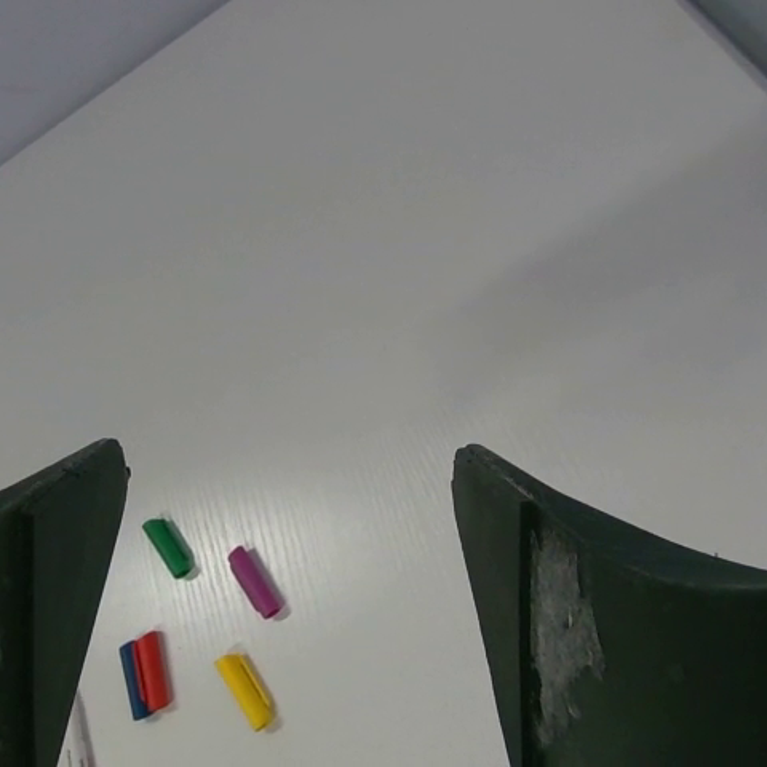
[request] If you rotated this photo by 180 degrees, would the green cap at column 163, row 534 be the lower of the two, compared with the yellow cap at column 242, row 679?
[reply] yes
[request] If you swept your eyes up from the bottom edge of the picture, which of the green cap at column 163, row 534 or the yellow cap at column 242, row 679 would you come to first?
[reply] the yellow cap
